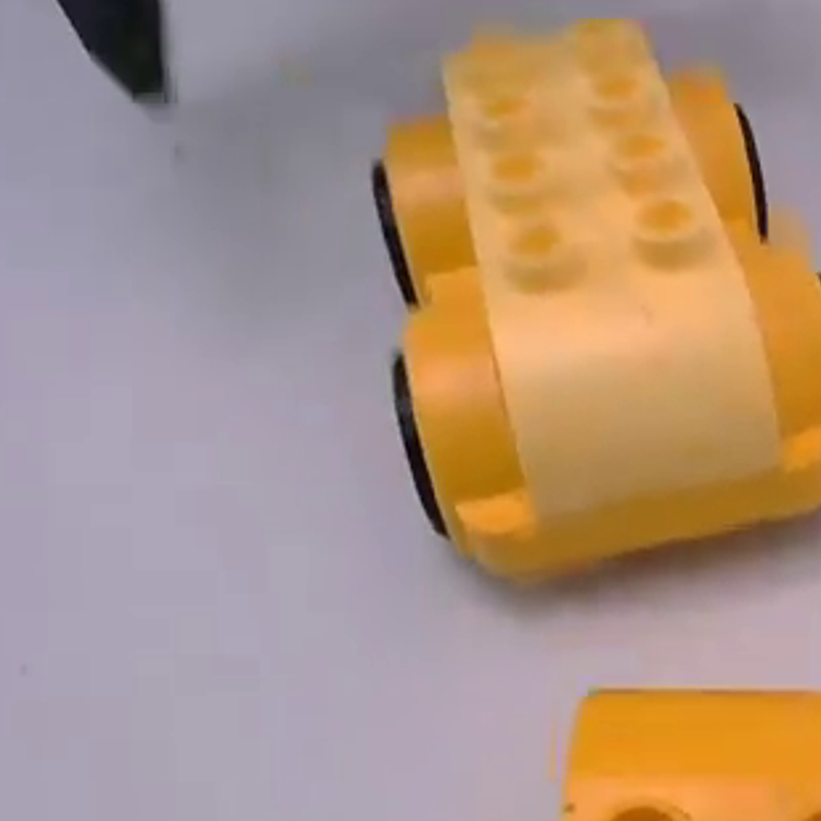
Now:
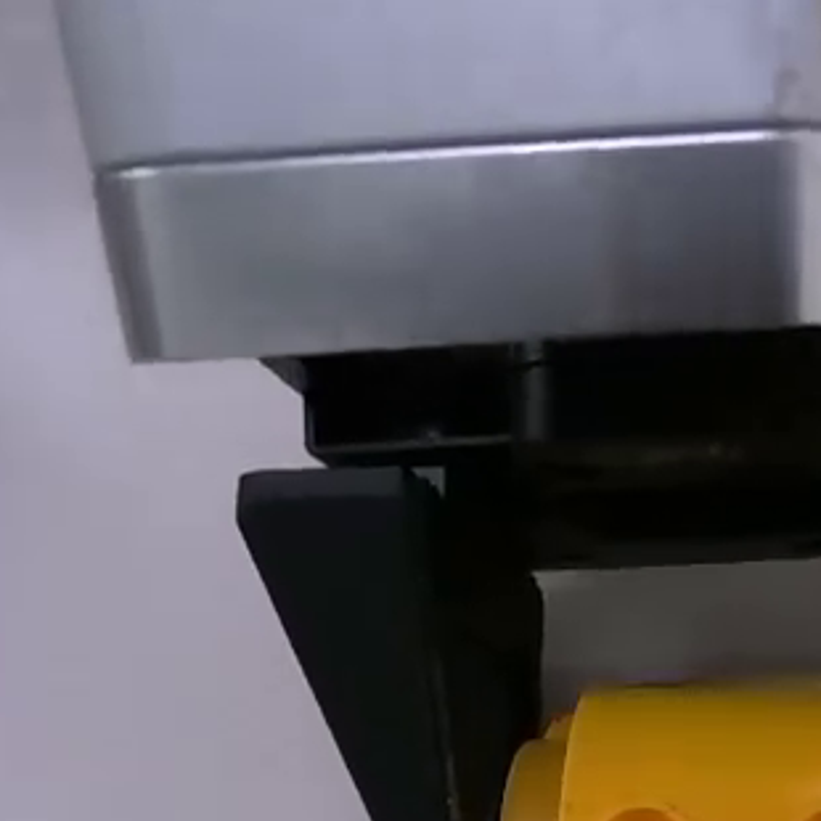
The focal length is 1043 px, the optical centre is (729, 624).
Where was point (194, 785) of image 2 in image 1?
[135, 327]
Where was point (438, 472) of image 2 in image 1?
moved
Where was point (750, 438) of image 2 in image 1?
moved
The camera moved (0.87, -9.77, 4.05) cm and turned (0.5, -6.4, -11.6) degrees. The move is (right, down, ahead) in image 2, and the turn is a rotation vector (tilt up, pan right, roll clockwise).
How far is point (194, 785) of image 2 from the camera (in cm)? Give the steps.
In image 1: (135, 327)
Lens distortion: small
Corrected for the turn = (135, 327) rotated by (-0.5, 6.4, 11.6) degrees = (347, 256)
Disparity in y = 256 − 785 = -529 px
Pixels from centre = 256 − 624 = -368 px
Depth = (focal length × move down − pixels from centre × move ahead) / disparity = (1043 × (-9.77) − (-368) × 4.05) / (-529) = (-10190.11 − (-1490.4)) / (-529) = -8699.71 / (-529) = 16.4 cm
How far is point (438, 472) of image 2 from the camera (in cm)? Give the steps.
In image 1: it moved, so can't triangulate
Depth by eye ≈ 11.0 cm
